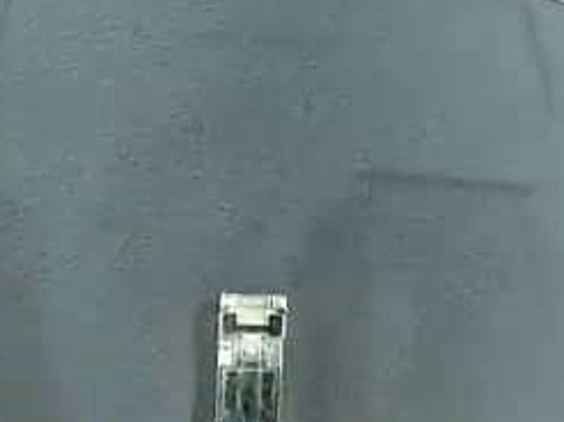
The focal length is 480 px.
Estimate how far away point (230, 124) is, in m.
0.114
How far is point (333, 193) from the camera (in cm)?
11.2
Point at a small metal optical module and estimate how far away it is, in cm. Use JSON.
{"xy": [248, 418], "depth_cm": 10.6}
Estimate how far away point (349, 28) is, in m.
0.117
